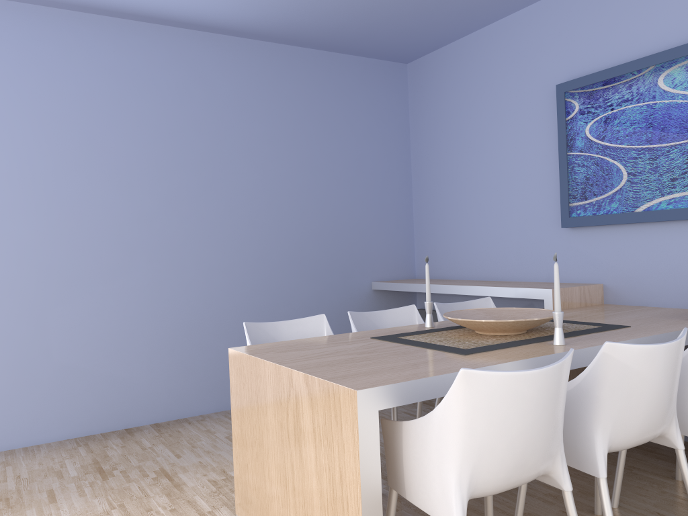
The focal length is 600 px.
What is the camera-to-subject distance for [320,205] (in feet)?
15.4

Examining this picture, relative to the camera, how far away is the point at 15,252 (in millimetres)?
3591

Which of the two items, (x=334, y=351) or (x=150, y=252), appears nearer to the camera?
(x=334, y=351)

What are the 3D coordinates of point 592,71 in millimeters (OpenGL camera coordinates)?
(1507, 1129, -3608)

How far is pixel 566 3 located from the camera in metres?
3.74

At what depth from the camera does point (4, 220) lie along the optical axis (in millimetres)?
3561

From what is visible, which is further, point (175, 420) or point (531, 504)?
point (175, 420)

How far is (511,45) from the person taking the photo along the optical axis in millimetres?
4143

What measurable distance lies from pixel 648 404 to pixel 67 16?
3.84m

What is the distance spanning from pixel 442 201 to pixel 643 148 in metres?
1.77

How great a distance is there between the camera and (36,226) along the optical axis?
144 inches

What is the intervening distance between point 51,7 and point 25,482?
2787 mm

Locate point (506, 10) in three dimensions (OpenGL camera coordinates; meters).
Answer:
(1.11, 1.69, -4.06)

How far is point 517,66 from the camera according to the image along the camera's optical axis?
4.10 metres

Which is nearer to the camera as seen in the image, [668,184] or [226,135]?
[668,184]

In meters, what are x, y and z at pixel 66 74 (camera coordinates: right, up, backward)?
(-1.74, 1.15, -3.75)

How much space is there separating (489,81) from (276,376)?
122 inches

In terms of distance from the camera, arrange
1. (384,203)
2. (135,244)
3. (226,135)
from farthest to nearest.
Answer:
(384,203) > (226,135) > (135,244)

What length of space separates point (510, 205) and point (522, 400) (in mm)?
2838

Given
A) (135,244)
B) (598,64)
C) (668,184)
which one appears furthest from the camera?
(135,244)

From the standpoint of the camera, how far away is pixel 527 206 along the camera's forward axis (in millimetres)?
4082

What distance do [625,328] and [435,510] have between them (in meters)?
1.43

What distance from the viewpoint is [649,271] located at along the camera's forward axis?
11.0ft
